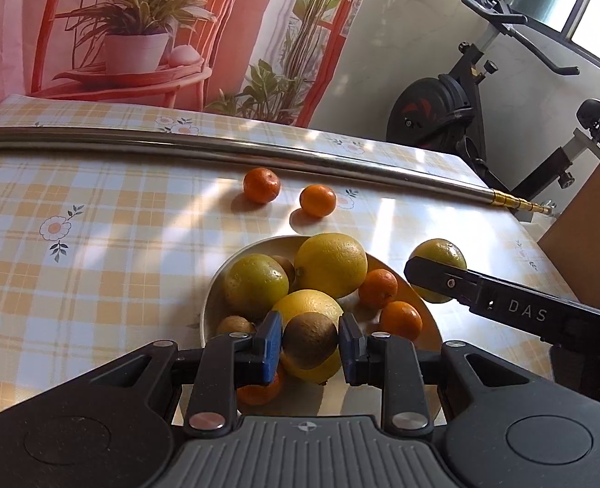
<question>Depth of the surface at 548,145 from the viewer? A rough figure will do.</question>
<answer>Roughly 104 centimetres</answer>
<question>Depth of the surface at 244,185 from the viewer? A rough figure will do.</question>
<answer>Roughly 35 centimetres</answer>
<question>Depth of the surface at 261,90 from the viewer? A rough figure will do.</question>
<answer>Roughly 89 centimetres</answer>
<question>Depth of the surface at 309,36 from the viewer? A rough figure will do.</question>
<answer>Roughly 85 centimetres</answer>
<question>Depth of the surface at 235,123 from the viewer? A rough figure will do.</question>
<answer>Roughly 49 centimetres</answer>
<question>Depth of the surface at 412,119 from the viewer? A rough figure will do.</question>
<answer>Roughly 136 centimetres</answer>
